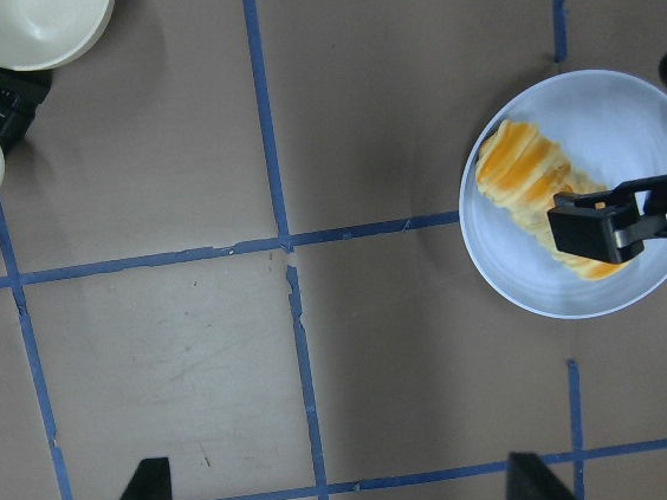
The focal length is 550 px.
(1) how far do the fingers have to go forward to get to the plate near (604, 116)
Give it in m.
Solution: About 0.310 m, forward only.
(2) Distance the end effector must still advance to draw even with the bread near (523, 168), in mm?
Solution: Approx. 275 mm.
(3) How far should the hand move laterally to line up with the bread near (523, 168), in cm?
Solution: Maybe 16.3 cm to the right.
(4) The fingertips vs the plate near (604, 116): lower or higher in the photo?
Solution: The fingertips are lower in the photo.
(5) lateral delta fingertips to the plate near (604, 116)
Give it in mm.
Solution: 242 mm to the right, approximately.
